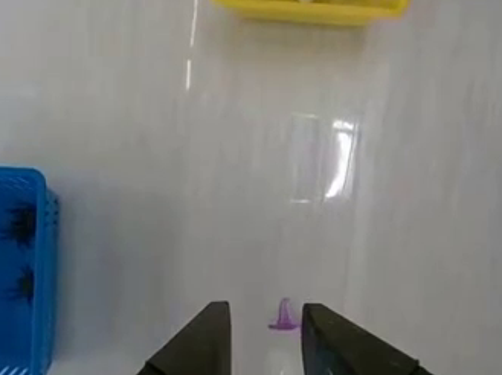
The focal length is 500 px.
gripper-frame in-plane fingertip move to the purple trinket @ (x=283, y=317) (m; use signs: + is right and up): (0.03, -0.12)
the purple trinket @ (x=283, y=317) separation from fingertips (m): 0.24
